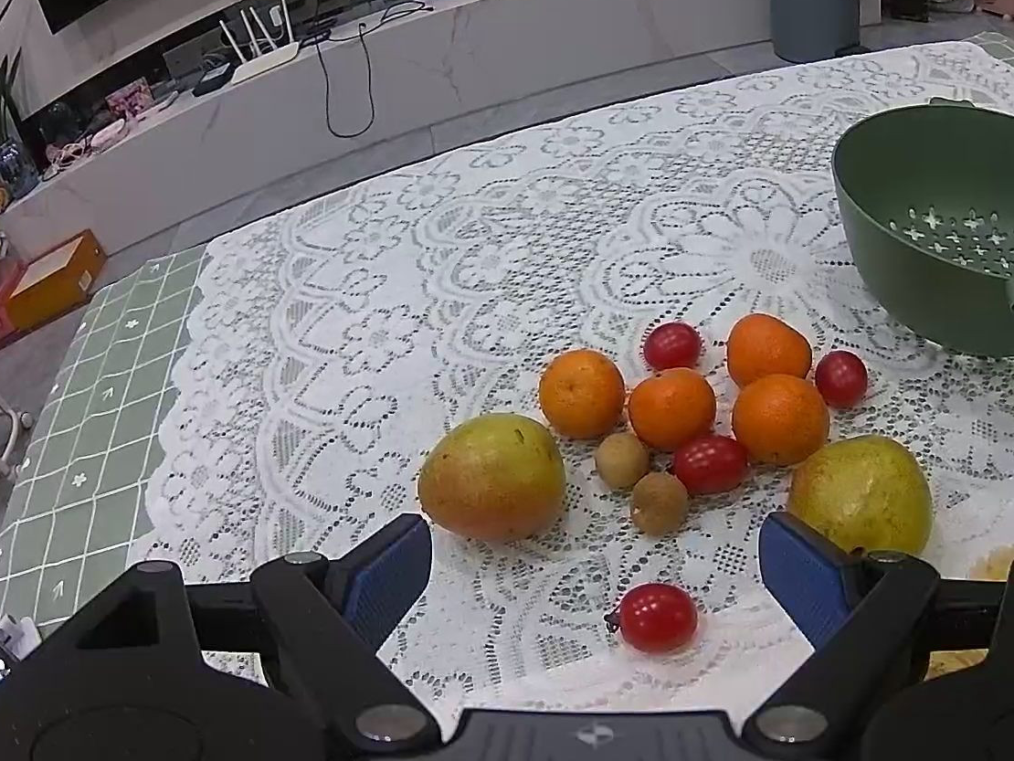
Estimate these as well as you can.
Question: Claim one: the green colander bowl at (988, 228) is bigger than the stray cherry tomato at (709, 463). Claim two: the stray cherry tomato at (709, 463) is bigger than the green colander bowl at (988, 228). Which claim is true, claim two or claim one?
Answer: Claim one

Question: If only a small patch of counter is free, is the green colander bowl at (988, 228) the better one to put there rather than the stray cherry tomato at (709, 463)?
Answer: No

